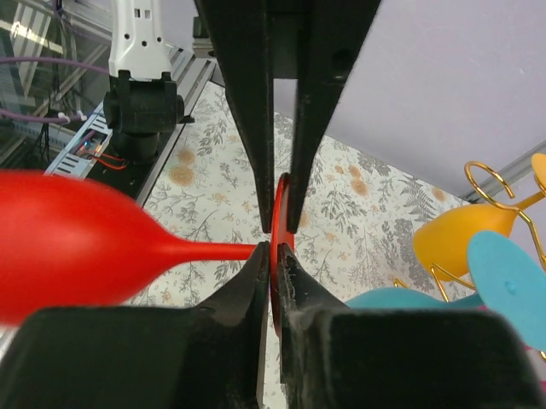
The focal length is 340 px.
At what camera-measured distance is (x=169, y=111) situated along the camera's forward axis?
40.9cm

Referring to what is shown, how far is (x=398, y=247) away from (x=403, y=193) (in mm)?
151

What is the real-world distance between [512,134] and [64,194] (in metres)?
0.847

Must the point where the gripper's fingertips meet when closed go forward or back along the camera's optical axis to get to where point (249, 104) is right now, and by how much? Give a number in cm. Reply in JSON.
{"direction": "back", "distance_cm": 3.1}

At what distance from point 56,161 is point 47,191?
37.2cm

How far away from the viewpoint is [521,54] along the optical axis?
0.594 m

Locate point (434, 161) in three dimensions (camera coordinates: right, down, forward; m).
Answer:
(0.385, -0.114, 0.806)

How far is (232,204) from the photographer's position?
1.739ft

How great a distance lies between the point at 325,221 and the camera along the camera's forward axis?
59.2 cm

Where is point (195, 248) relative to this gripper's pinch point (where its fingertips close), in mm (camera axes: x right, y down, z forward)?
(-37, 0, 7)

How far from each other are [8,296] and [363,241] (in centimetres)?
54.0

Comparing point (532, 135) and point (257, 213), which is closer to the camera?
point (257, 213)

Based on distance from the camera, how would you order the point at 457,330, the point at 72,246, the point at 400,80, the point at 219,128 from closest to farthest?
the point at 457,330 → the point at 72,246 → the point at 219,128 → the point at 400,80

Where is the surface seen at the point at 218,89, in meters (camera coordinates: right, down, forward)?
(-0.114, -0.237, 0.666)

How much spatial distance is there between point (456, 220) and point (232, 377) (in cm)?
41.0

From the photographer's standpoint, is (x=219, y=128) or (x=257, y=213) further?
(x=219, y=128)

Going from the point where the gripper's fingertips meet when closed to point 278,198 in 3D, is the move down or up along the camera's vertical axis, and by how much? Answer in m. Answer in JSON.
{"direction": "up", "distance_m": 0.023}

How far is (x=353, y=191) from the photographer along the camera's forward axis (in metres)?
0.665

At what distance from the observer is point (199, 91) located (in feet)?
2.092

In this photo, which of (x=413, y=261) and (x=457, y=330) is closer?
(x=457, y=330)

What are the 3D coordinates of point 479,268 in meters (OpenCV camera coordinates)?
(0.120, 0.036, 0.195)

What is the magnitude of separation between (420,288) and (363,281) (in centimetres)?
12.4

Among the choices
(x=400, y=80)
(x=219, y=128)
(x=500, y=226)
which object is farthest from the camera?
(x=400, y=80)

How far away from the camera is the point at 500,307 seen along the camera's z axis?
0.183 m

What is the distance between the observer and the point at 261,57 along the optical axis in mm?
106

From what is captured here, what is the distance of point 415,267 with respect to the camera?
24.40 inches

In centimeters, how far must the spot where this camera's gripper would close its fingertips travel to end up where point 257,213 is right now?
39.3
